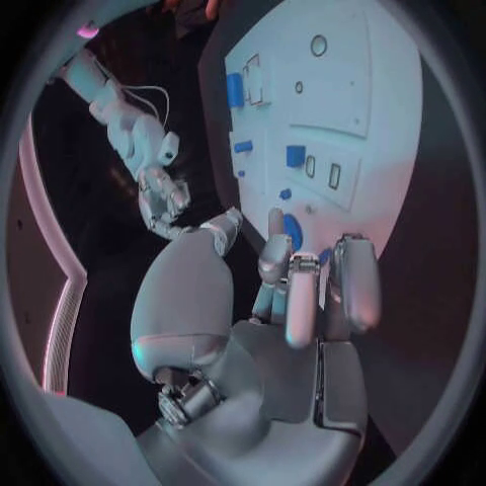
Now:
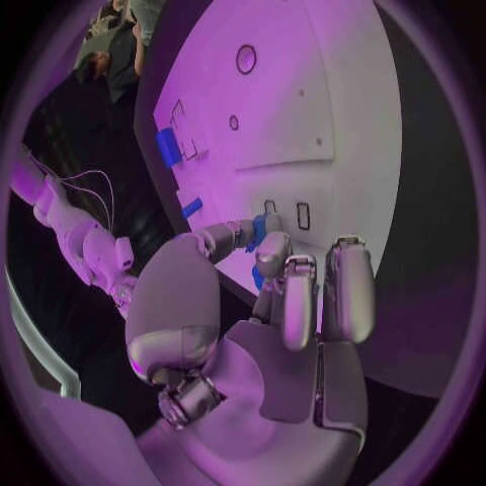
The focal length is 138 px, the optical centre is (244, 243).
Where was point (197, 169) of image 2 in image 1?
[257, 116]
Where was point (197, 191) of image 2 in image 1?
[252, 135]
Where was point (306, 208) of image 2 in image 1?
[338, 170]
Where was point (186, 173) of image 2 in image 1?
[245, 117]
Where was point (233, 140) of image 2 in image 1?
[294, 100]
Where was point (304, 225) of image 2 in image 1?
[333, 184]
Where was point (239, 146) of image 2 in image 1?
[298, 106]
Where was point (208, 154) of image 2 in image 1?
[269, 105]
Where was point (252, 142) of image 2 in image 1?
[309, 106]
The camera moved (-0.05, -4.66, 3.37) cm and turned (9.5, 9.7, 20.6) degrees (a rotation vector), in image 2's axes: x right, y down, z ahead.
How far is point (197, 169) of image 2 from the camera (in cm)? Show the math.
In image 1: (257, 116)
Lens distortion: too large to triangulate
Depth by eye ≈ 21.4 cm
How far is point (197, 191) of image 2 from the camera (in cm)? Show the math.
In image 1: (252, 135)
Lens distortion: too large to triangulate
Depth by eye ≈ 24.7 cm
